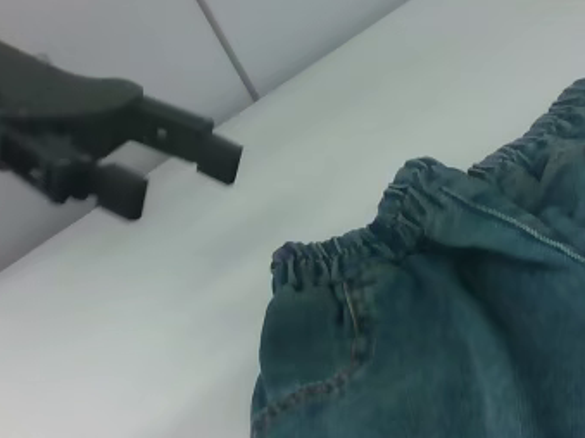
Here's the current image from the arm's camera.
**Question:** Any idea how far the point at (330, 345) is from the shorts at (572, 385)? Measure in cm. Roughly is fine. Reply in plain English.
**Answer:** The point at (330, 345) and the shorts at (572, 385) are 13 cm apart.

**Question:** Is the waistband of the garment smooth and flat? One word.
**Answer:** Gathered

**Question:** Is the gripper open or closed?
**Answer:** The gripper's jaws are open, with a gap between them.

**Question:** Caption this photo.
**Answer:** Robot gripper near denim clothing on a white surface

